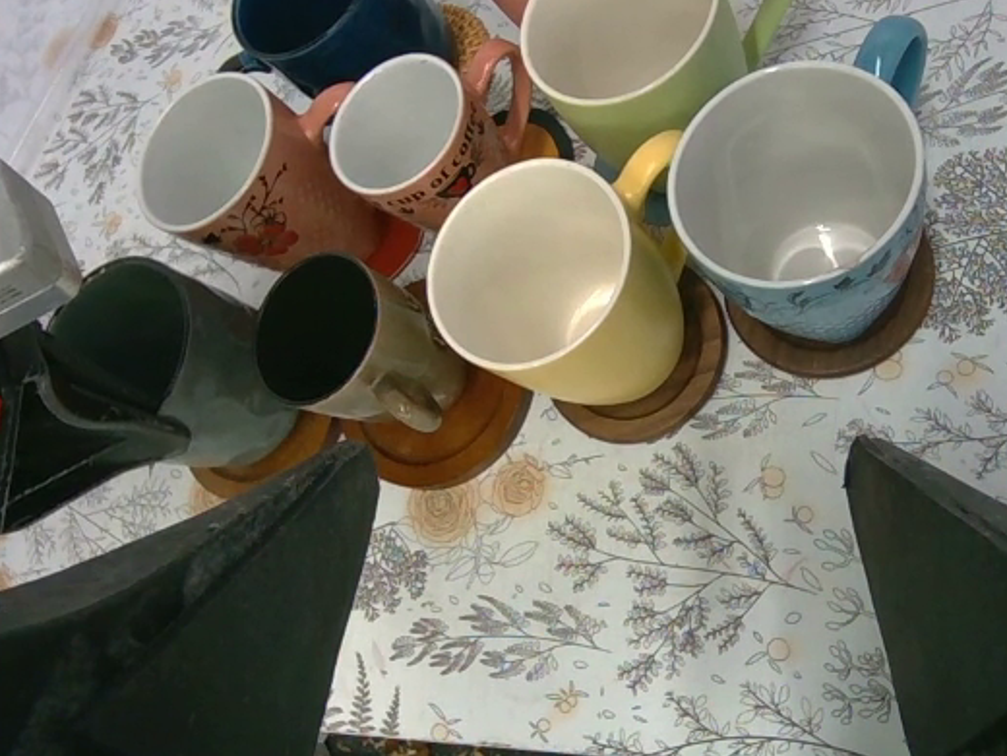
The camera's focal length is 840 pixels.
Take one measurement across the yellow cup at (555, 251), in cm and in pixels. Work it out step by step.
True span ≈ 8.9 cm
Endpoints: (551, 159), (562, 399)
Span in pixels = √((562 − 551)² + (399 − 159)²) = 240 px
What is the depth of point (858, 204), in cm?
33.8
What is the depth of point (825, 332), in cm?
31.7
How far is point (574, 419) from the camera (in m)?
0.390
